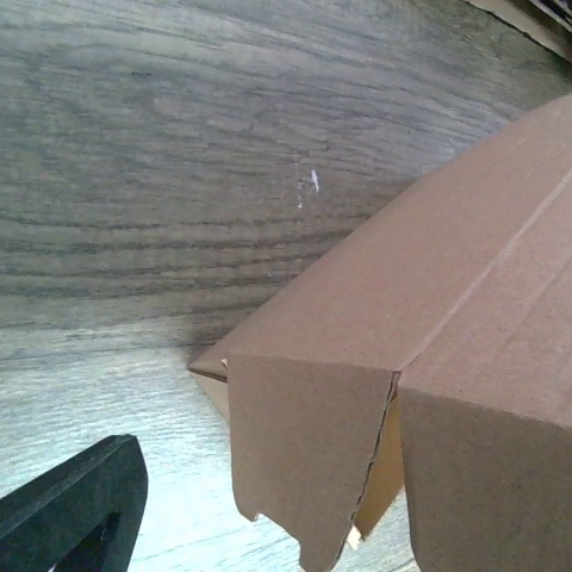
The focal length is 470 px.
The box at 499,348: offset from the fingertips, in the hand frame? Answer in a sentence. The hand-frame displacement from the fingertips to the box at 499,348 is 0.028 meters to the right, 0.028 meters up and 0.001 meters back.
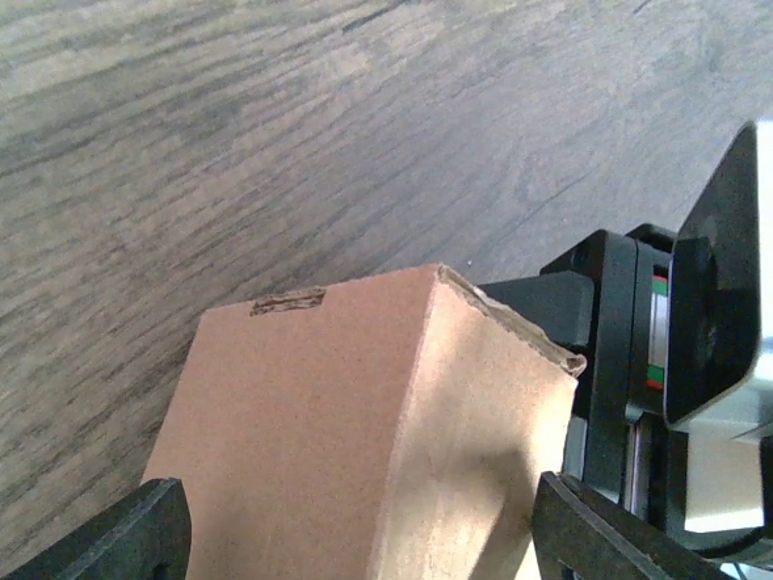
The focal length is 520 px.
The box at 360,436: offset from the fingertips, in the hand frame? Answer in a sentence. The hand-frame displacement from the fingertips to the box at 360,436 is 0.000 meters to the left, 0.020 meters up and 0.004 meters back.
